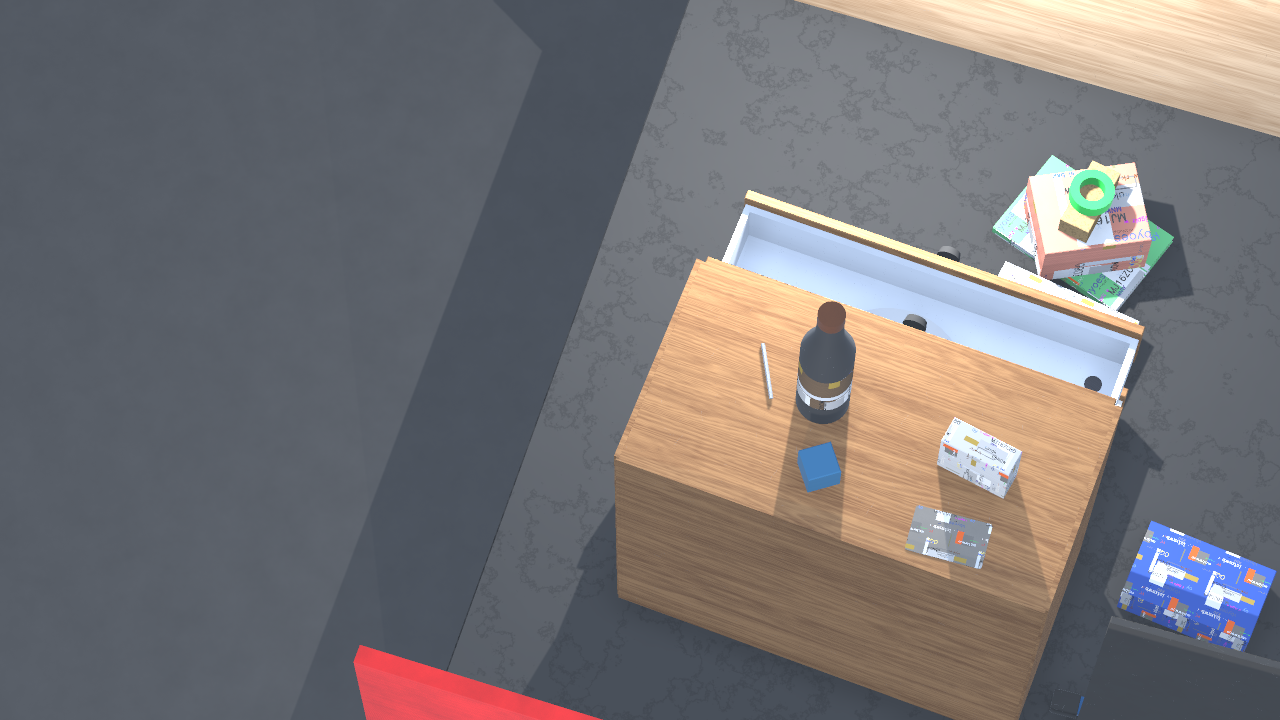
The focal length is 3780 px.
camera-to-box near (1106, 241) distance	15.3 feet
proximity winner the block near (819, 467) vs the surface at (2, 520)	the block near (819, 467)
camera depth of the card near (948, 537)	13.5 feet
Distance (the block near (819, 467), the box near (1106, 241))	2.3 feet
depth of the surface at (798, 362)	13.8 feet
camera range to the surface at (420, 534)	17.5 feet
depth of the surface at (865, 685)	14.8 feet
